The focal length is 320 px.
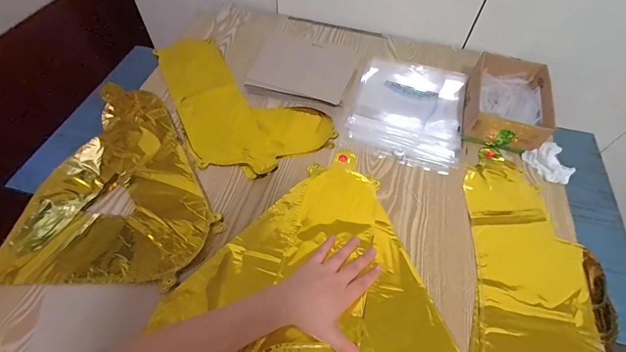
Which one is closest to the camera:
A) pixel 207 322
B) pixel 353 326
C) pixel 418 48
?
pixel 207 322

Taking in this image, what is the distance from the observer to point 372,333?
1.344 feet

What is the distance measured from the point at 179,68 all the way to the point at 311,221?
451mm

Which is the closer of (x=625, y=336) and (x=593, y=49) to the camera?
(x=625, y=336)

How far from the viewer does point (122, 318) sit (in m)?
0.414

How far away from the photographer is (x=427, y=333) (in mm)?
410

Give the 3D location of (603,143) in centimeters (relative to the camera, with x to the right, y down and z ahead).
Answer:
(76.8, -8.5, 85.6)

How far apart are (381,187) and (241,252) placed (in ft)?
0.805

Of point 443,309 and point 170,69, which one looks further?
point 170,69

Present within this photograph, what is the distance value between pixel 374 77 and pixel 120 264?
0.572m

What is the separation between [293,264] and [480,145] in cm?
40.4

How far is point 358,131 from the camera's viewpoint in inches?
23.77

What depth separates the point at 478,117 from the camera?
56.1 centimetres

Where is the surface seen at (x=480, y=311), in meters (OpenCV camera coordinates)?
(0.222, 0.180, 0.430)

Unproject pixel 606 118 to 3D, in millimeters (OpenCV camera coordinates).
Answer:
(754, -148, 832)

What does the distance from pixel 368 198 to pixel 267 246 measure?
176 mm

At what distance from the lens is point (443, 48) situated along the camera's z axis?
766 mm

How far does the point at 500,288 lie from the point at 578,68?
704 mm

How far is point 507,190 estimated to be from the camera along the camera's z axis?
541 mm

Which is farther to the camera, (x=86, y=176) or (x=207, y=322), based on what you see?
(x=86, y=176)

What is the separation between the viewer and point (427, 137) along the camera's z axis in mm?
597

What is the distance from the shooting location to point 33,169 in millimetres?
571

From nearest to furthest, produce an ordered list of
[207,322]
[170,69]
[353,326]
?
1. [207,322]
2. [353,326]
3. [170,69]
